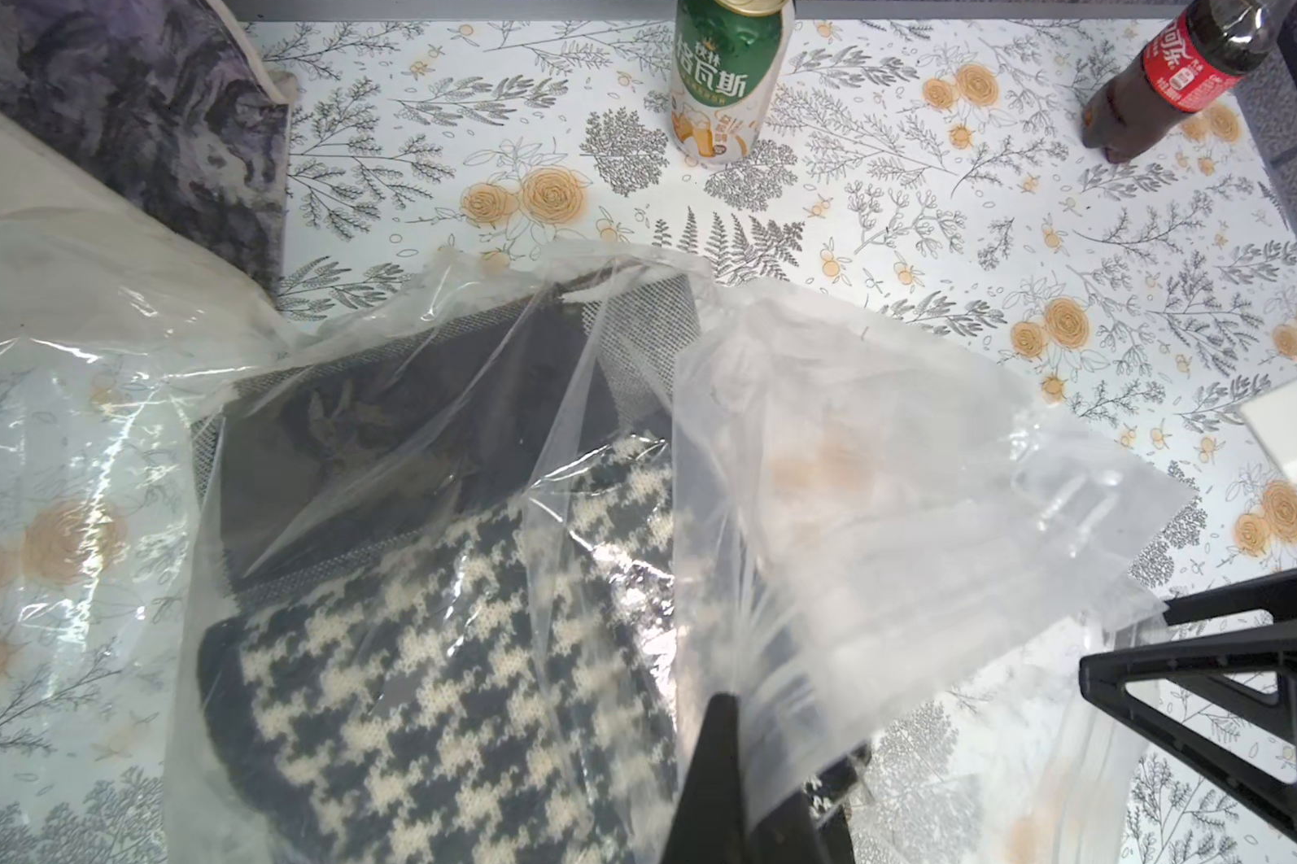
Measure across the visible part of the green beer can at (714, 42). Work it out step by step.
Physical size: about 6.2 cm
Edge pixels: (674, 38), (786, 50)
Size in the image = sqrt((786 - 674)^2 + (50 - 38)^2) = 113 px
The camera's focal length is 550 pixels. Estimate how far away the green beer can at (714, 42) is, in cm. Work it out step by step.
Distance from the camera = focal length * physical size / size in the image = 550 * 6.2 / 113 = 30.2 cm
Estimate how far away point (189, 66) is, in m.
0.278
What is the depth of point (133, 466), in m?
0.275
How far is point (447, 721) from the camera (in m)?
0.226
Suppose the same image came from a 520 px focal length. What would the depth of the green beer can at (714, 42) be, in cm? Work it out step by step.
Distance from the camera = focal length * physical size / size in the image = 520 * 6.2 / 113 = 28.5 cm
